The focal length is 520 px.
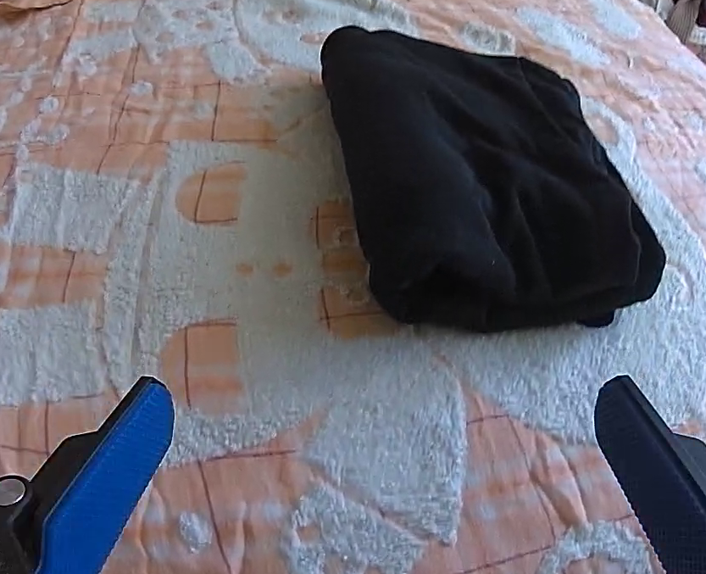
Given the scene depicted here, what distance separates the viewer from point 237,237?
12.42 inches

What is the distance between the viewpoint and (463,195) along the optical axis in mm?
268

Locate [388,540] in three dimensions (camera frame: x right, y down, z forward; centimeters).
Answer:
(1.5, 12.0, 22.6)

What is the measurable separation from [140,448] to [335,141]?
12.41 inches

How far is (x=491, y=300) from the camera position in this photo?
0.912 ft

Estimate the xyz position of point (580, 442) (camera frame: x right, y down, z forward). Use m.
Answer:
(0.124, 0.088, 0.260)

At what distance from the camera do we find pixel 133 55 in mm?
416

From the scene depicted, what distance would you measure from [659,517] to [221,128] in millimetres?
367

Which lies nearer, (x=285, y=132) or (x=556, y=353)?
(x=556, y=353)

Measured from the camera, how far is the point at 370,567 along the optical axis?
218 millimetres

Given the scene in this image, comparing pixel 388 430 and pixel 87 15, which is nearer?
pixel 388 430

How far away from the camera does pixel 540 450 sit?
0.841 feet

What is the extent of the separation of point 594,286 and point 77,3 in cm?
58.3

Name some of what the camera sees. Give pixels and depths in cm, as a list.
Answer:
- orange-and-white patterned blanket [213,295]: 29.0 cm
- black garment [482,183]: 28.5 cm

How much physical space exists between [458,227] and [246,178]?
0.526ft

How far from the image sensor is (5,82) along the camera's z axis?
381 mm

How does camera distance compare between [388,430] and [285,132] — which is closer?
[388,430]

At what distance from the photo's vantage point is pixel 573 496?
0.805 feet
